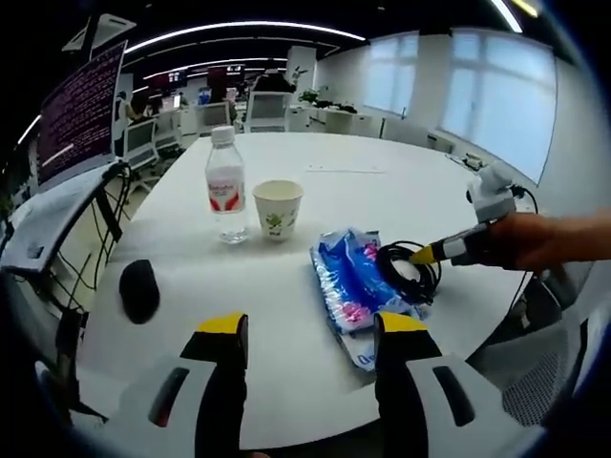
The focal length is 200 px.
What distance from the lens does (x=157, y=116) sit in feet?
5.58

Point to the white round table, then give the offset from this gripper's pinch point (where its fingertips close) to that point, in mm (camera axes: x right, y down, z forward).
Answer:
[382, 186], offset (208, -169, 430)

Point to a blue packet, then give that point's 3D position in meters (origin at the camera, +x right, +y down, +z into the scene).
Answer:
(346, 286), at (0.042, 0.072, 0.235)

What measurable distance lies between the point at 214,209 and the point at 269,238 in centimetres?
9.9

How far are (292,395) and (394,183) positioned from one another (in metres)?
0.60

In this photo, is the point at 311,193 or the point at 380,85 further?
the point at 380,85

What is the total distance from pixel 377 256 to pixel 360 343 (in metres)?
0.14

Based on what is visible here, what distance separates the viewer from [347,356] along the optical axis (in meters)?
0.18

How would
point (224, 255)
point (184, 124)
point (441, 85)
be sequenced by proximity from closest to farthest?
point (224, 255) → point (441, 85) → point (184, 124)

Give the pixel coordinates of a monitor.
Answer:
(81, 110)

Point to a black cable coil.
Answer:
[409, 272]

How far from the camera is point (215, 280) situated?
0.808 feet

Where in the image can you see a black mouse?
(139, 289)

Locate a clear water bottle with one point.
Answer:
(225, 186)

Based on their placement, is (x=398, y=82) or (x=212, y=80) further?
(x=398, y=82)

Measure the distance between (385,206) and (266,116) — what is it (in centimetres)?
184.7

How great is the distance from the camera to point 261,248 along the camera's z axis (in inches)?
12.05

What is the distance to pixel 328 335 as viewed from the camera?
204 millimetres

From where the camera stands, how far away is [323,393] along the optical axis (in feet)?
0.49

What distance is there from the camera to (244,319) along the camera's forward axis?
97mm

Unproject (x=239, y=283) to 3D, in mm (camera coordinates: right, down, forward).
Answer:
(-96, 75, 248)

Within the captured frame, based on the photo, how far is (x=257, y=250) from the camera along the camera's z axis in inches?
11.91

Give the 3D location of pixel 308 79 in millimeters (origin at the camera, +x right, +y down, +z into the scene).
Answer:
(-83, -4729, 5223)
